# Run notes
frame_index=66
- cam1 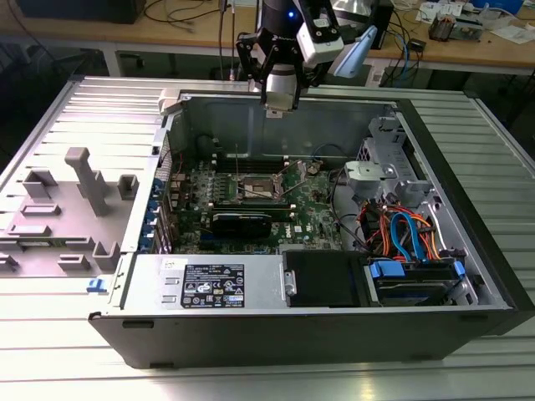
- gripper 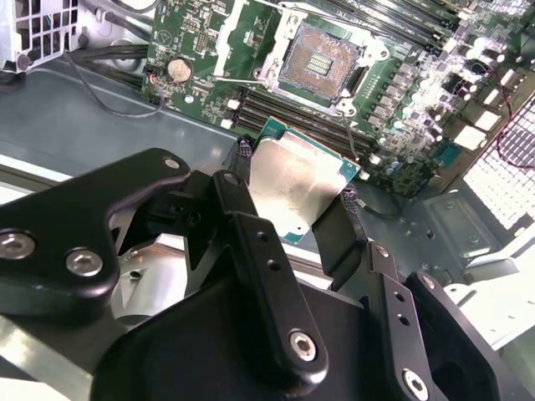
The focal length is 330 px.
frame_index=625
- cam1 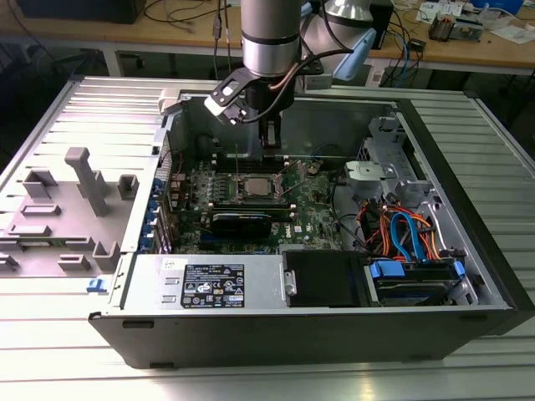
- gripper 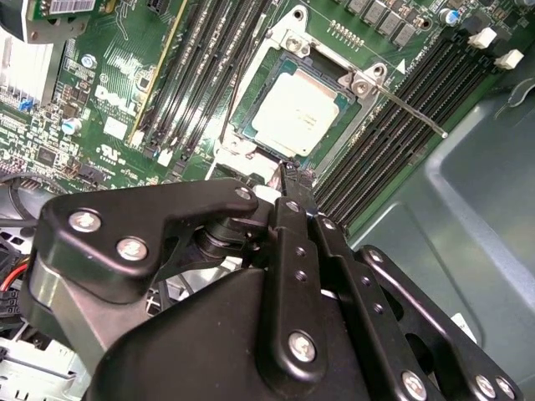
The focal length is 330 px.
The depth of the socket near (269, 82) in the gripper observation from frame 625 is 0.193 meters.
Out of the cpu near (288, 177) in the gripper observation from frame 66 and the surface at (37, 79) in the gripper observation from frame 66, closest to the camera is the cpu near (288, 177) in the gripper observation from frame 66.
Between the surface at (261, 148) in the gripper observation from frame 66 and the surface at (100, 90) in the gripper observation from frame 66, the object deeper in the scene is the surface at (100, 90) in the gripper observation from frame 66.
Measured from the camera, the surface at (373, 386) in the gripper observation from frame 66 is 0.070 meters away.
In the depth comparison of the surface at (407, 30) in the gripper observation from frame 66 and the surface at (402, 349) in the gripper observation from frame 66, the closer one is the surface at (402, 349) in the gripper observation from frame 66.
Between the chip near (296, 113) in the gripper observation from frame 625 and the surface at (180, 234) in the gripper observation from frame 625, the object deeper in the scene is the chip near (296, 113) in the gripper observation from frame 625.
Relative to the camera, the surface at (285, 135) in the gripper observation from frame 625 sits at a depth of 0.205 meters.
